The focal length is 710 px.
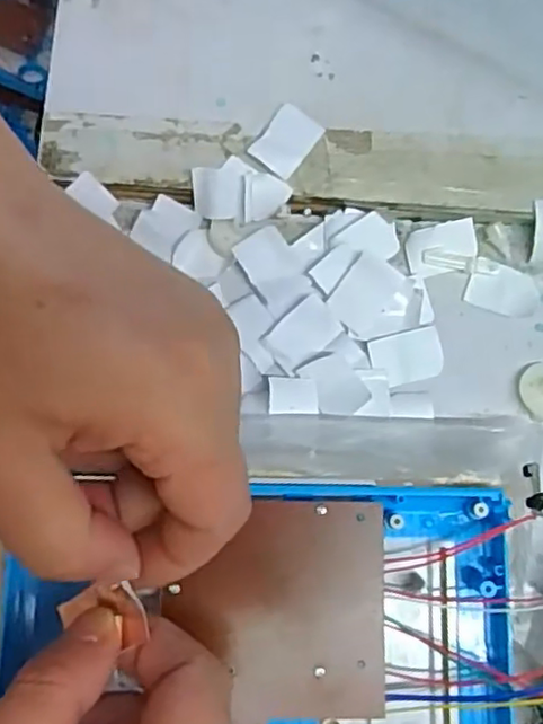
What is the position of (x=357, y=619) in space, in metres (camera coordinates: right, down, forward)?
(0.029, 0.085, 0.236)

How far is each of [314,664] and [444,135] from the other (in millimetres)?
209

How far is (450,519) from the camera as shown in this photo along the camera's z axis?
24.3 centimetres

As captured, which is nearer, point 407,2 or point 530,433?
point 530,433

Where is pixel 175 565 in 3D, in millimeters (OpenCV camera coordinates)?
(-27, 57, 201)

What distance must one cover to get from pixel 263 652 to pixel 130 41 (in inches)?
9.60

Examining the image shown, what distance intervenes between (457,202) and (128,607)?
195mm

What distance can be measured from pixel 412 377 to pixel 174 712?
155mm

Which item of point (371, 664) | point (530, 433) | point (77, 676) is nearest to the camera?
point (77, 676)

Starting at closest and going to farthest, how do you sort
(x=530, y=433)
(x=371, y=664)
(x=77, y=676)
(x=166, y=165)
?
1. (x=77, y=676)
2. (x=371, y=664)
3. (x=530, y=433)
4. (x=166, y=165)

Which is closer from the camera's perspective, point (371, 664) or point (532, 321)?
point (371, 664)

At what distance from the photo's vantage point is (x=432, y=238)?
29.1 cm

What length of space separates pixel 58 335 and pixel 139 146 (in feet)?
0.494

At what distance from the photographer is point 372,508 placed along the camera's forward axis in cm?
24.1

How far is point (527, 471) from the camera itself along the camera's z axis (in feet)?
0.787

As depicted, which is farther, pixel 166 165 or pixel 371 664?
pixel 166 165

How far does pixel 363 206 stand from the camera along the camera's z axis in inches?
11.37

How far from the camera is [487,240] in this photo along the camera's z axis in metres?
0.292

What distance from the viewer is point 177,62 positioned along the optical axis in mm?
294

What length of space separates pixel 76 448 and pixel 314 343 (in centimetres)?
12.4

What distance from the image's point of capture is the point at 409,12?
0.304 m

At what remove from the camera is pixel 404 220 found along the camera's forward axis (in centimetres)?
29.7

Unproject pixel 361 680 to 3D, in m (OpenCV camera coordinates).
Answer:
(0.029, 0.103, 0.230)
